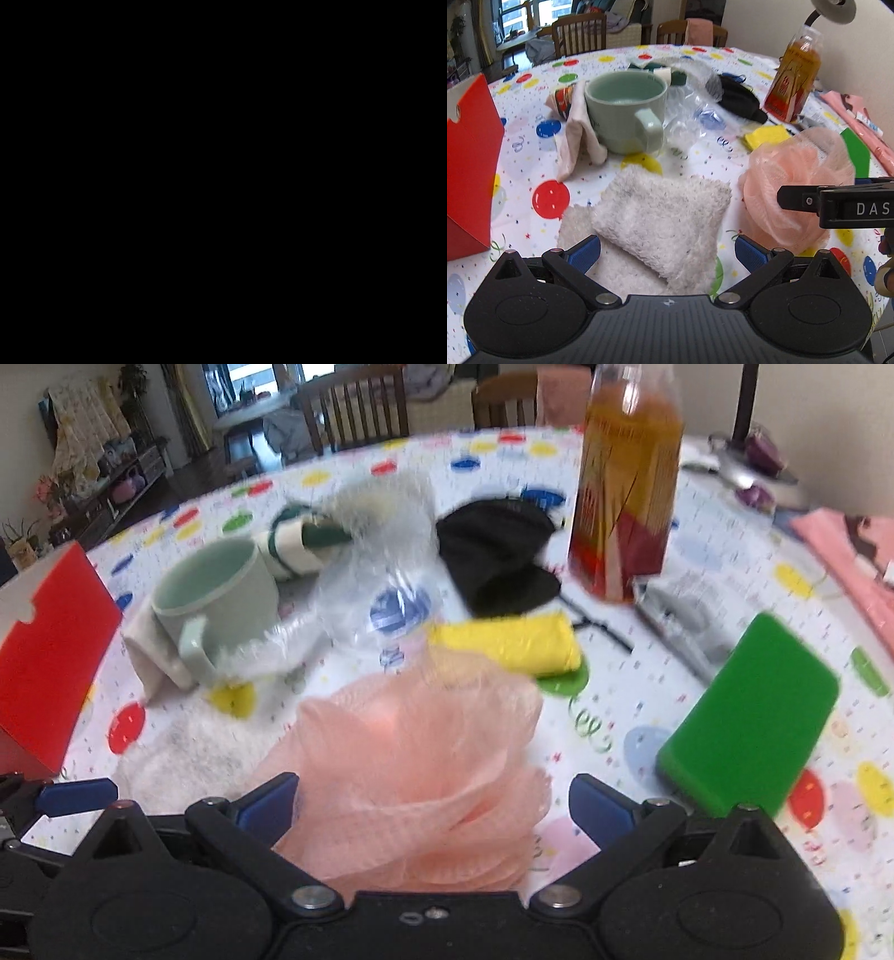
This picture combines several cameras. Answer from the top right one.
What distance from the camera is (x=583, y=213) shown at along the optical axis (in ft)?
0.564

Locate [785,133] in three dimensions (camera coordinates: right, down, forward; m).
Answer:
(0.173, -0.079, 0.268)

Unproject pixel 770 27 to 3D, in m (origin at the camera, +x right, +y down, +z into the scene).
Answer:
(0.478, -0.742, 0.678)

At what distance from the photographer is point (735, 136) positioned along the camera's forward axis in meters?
0.273

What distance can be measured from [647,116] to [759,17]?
40.74 inches

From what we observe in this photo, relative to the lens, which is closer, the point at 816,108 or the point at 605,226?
the point at 605,226

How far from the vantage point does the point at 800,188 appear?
121mm

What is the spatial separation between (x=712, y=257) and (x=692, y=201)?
0.194 ft

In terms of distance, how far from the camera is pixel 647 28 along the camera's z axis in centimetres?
152.3

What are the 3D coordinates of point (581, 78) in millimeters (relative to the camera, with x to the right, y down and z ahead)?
(-172, -215, 352)

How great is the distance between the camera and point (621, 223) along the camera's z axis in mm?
149

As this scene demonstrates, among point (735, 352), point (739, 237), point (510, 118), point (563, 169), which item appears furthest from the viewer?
point (510, 118)

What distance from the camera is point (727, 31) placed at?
90.0cm

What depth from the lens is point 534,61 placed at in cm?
163.9

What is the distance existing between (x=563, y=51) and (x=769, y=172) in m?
1.806

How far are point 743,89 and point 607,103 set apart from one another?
22.9 centimetres

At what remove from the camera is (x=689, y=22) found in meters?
0.826

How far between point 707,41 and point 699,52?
1.910ft

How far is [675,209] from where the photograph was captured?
0.565ft

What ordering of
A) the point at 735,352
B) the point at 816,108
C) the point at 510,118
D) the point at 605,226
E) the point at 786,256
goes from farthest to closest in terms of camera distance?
1. the point at 816,108
2. the point at 510,118
3. the point at 605,226
4. the point at 786,256
5. the point at 735,352

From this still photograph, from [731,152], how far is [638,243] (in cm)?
17.1

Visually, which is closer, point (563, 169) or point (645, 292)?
point (645, 292)

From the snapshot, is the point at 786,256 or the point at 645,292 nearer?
the point at 786,256
